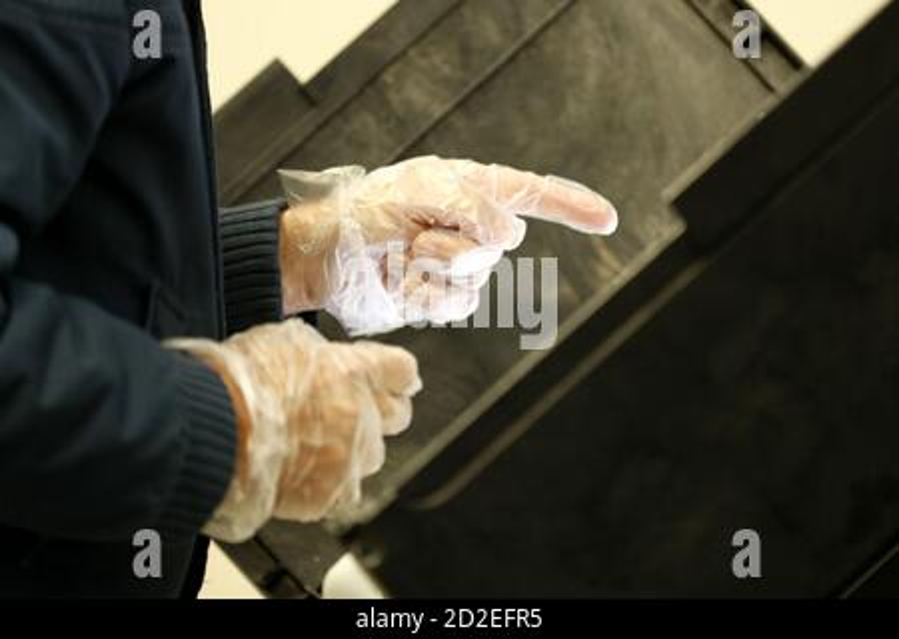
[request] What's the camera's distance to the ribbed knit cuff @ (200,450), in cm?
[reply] 77.3 cm.
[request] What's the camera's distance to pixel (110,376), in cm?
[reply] 75.2 cm.
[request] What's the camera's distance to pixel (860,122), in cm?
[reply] 65.4 cm.
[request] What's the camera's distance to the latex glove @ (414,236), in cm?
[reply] 105.9 cm.
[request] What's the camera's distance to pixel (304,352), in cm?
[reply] 84.5 cm.
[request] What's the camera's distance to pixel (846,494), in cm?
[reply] 66.2 cm.
